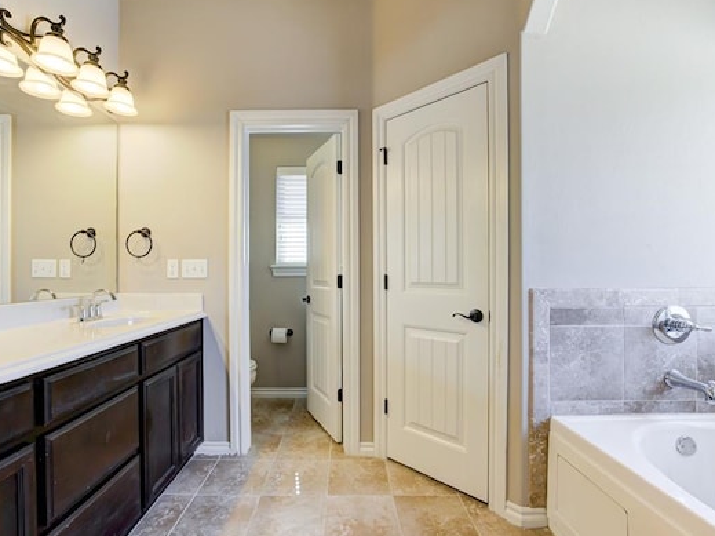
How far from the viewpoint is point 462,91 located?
175 centimetres

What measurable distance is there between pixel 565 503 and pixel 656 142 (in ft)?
5.13

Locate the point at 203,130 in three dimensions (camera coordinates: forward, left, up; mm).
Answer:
(2088, 931, 824)

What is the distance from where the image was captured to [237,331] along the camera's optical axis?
2.07m

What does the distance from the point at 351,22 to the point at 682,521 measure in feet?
8.48

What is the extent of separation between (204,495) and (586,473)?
1.66m

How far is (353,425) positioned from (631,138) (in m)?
1.98

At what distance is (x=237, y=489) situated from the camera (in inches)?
67.8

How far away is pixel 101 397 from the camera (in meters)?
1.17

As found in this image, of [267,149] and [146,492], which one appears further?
[267,149]

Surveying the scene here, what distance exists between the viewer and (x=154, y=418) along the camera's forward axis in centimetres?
150

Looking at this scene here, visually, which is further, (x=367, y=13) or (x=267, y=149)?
(x=267, y=149)

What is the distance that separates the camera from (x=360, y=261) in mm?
2091

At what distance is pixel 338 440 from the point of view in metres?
2.20

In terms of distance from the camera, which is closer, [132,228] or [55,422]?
[55,422]

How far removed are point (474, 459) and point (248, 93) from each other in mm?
2340

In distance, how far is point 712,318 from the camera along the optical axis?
1643 mm

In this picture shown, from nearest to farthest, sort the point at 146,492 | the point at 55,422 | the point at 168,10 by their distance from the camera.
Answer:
the point at 55,422 < the point at 146,492 < the point at 168,10

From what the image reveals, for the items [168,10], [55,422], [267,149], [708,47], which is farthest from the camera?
[267,149]

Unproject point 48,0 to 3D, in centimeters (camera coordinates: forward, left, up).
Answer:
(163, 148, 127)

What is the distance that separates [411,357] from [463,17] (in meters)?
1.71

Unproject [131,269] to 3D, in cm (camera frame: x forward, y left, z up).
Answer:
(204, 135, -1)

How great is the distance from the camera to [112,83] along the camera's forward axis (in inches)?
79.4
